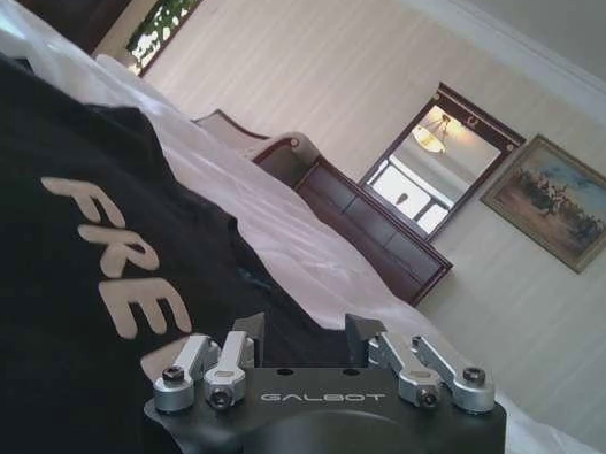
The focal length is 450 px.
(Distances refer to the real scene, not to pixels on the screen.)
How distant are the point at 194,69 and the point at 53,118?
162.23 inches

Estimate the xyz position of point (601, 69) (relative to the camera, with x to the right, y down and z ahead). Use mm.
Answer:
(1955, -1033, 3001)

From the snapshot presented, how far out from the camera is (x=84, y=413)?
16.1 centimetres

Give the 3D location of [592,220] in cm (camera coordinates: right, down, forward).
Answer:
(193.6, -4.6, 306.8)

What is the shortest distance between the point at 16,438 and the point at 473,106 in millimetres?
3555

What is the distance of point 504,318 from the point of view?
3151 mm

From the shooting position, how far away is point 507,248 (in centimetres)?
320.1

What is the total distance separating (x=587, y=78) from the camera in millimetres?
3134

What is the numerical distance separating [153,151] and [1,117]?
0.609 ft

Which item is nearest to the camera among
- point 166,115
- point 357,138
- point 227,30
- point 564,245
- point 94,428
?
point 94,428

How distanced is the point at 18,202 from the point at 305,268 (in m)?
0.417

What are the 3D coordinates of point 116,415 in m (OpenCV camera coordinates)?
(-0.072, 0.073, 0.170)

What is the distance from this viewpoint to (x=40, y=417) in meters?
0.147

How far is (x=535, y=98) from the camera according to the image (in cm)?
326.1

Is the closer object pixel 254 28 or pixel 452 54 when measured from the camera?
pixel 452 54

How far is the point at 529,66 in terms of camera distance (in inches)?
129.69

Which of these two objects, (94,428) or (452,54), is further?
(452,54)

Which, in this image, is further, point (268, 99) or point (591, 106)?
point (268, 99)

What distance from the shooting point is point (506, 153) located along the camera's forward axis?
10.595 ft

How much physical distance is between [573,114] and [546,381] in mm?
1834

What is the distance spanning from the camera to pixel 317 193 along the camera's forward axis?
311.1 centimetres

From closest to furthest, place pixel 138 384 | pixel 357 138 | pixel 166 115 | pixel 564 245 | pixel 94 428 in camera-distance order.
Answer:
pixel 94 428 < pixel 138 384 < pixel 166 115 < pixel 564 245 < pixel 357 138

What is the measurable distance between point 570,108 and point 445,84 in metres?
0.863
